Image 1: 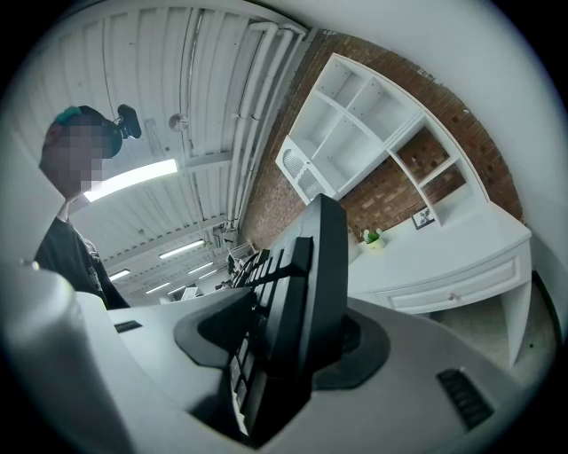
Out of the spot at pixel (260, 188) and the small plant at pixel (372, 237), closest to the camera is the small plant at pixel (372, 237).
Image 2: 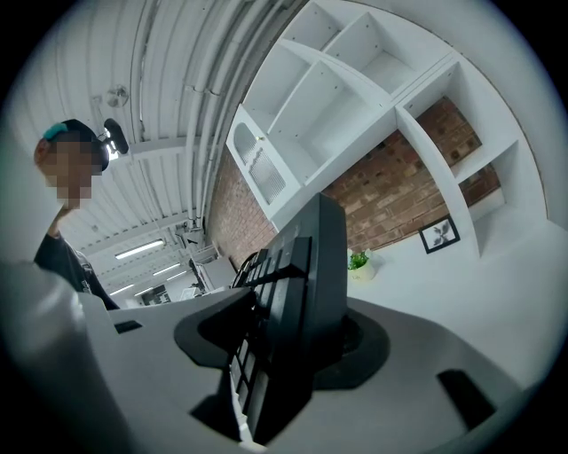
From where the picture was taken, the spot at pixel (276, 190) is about 0.64 m away.
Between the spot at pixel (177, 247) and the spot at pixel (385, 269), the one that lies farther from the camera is the spot at pixel (177, 247).
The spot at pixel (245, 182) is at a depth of 1.39 m.
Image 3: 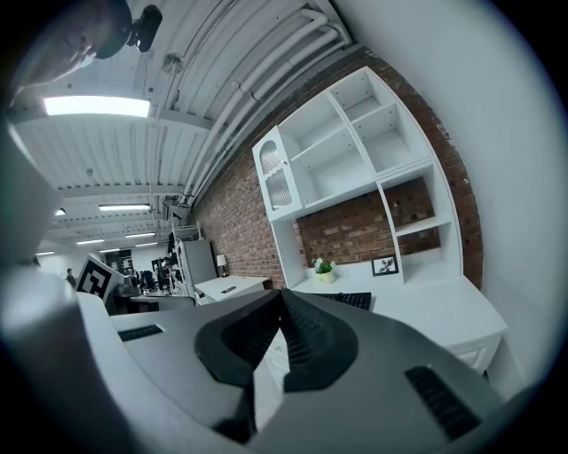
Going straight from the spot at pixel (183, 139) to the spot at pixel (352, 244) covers 2.67 m.
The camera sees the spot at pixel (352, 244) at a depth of 0.90 m.
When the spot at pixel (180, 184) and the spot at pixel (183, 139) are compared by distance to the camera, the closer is the spot at pixel (183, 139).
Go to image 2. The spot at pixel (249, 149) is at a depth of 0.69 m.
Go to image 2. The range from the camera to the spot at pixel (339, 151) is 0.39 m.
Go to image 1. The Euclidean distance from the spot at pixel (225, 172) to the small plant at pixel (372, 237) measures 2.54 m.
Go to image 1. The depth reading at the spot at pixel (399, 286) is 0.41 m.
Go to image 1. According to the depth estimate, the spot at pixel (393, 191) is 0.82 m from the camera.
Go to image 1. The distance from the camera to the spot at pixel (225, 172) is 2.36 m.
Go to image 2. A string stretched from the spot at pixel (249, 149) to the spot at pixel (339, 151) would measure 0.51 m.
